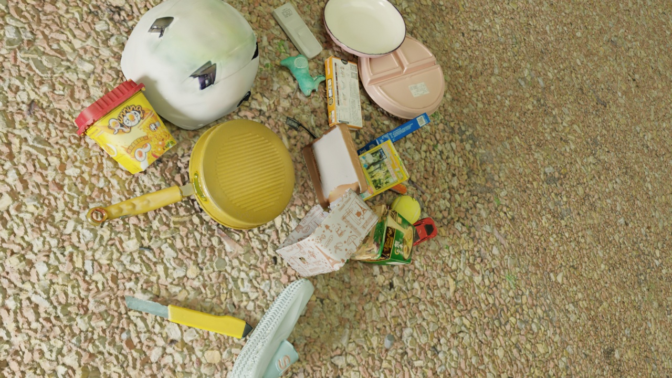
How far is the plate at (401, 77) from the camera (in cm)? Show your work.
Edge pixels: (404, 39), (436, 110)
Real size across the view: about 18.0 cm
Apparent size = sqrt((436 - 404)^2 + (110 - 39)^2) = 78 px
Focal length: about 480 px
Distance from the camera = focal length * real size / apparent size = 480 * 18.0 / 78 = 110.8 cm
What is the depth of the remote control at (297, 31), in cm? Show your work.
Edge pixels: (279, 6), (315, 56)
Real size across the view: about 13.1 cm
Apparent size = sqrt((315 - 279)^2 + (56 - 6)^2) = 62 px
Distance from the camera = focal length * real size / apparent size = 480 * 13.1 / 62 = 101.4 cm
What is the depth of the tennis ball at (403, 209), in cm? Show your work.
Edge pixels: (395, 199), (419, 218)
Real size across the view: about 6.6 cm
Apparent size = sqrt((419 - 395)^2 + (218 - 199)^2) = 31 px
Distance from the camera = focal length * real size / apparent size = 480 * 6.6 / 31 = 102.2 cm
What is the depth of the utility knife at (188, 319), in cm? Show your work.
Edge pixels: (125, 300), (251, 330)
Real size across the view: about 22.0 cm
Apparent size = sqrt((251 - 125)^2 + (330 - 300)^2) = 130 px
Distance from the camera = focal length * real size / apparent size = 480 * 22.0 / 130 = 81.2 cm
